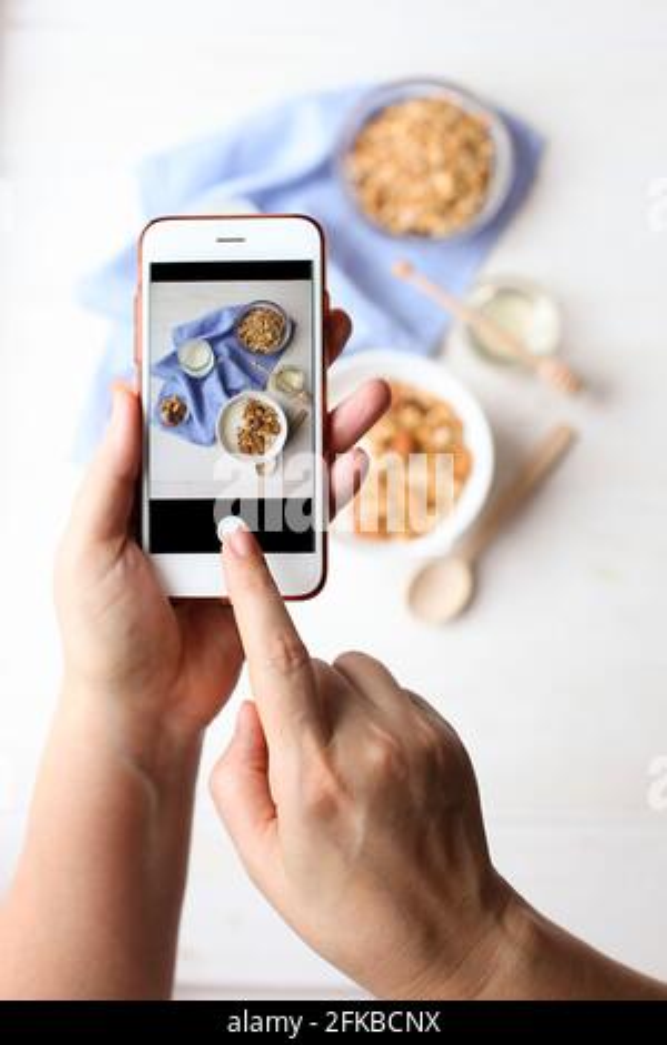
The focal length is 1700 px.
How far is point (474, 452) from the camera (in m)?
1.205
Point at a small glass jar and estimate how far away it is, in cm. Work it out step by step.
Position in the image: (514, 316)
Edge pixels: (468, 303), (561, 330)
Size in pixels = √((561 - 468)² + (330 - 303)²) = 97 px
Actual size ≈ 7.1 cm
Distance = focal length · actual size / size in pixels = 1700 · 7.1 / 97 = 124.4 cm
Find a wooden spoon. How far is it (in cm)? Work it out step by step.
Position in the image: (461, 565)
Edge pixels: (419, 616), (568, 425)
Size in pixels = √((568 - 419)² + (616 - 425)²) = 242 px
Actual size ≈ 17.5 cm
Distance = focal length · actual size / size in pixels = 1700 · 17.5 / 242 = 122.9 cm
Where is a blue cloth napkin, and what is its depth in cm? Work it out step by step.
Position in the image: (301, 185)
Edge pixels: (83, 287), (519, 203)
Size in pixels = √((519 - 83)² + (287 - 203)²) = 444 px
Actual size ≈ 32.8 cm
Distance = focal length · actual size / size in pixels = 1700 · 32.8 / 444 = 125.6 cm
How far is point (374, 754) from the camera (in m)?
0.876
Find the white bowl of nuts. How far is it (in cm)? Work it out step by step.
Position in the image: (416, 456)
Edge pixels: (410, 354), (423, 554)
Size in pixels = √((423 - 410)² + (554 - 354)²) = 200 px
Actual size ≈ 14.2 cm
Distance = focal length · actual size / size in pixels = 1700 · 14.2 / 200 = 120.7 cm
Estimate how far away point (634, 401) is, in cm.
124.7
